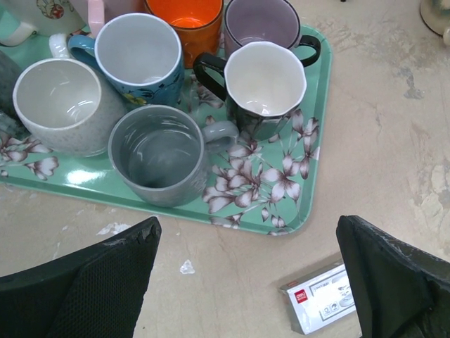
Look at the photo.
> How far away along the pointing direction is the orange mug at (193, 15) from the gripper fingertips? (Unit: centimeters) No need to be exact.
36 centimeters
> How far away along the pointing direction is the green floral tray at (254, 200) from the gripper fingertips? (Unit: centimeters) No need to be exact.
15 centimeters
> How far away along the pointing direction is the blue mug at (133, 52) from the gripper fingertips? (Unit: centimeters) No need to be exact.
22 centimeters
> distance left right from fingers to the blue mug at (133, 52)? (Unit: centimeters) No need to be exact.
Left by 14 centimeters
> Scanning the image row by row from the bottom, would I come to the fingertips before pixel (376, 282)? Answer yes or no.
No
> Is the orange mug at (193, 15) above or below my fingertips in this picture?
Above
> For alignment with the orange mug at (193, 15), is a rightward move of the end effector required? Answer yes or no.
No
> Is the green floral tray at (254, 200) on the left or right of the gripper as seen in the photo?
Left
